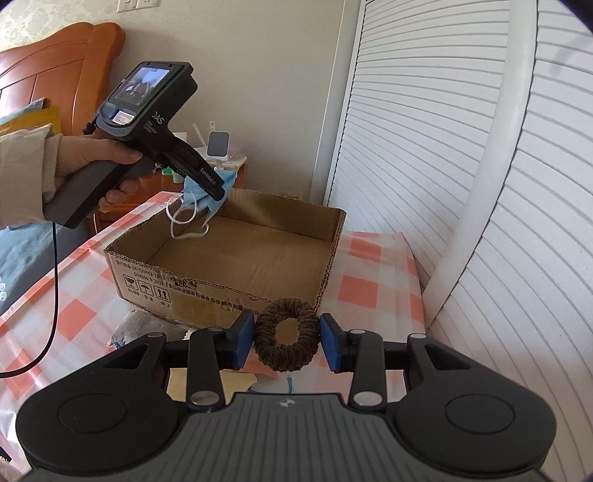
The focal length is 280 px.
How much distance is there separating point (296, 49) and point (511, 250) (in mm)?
929

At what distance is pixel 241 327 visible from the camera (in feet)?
0.390

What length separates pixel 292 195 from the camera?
1134 millimetres

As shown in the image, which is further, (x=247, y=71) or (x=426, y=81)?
(x=247, y=71)

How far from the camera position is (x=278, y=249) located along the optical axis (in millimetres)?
424

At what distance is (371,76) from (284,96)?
1.116 ft

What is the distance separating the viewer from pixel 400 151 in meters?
0.551

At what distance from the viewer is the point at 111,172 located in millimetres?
193

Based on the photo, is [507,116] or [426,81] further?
[426,81]

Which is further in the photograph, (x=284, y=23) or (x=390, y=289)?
(x=284, y=23)

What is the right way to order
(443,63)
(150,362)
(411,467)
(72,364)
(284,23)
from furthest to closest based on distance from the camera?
(284,23) > (443,63) > (72,364) > (150,362) > (411,467)

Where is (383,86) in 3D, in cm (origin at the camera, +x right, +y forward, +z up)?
(25.1, 60.9, 44.4)

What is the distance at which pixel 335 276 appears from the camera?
40.3cm

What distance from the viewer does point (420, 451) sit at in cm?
4.1

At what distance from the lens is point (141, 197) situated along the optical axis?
66.9 cm

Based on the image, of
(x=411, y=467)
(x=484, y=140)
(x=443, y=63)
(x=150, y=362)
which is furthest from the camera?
(x=443, y=63)

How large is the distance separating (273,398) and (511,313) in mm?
308

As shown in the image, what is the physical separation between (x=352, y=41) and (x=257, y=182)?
67.6 cm

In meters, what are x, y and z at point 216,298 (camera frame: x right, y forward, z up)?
(-0.068, 0.251, -0.042)

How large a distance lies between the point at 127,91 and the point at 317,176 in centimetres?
94.3

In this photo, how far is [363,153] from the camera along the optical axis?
75.9 cm

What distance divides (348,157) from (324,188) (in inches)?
9.61

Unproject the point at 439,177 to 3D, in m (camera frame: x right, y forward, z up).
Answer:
(0.266, 0.423, 0.135)
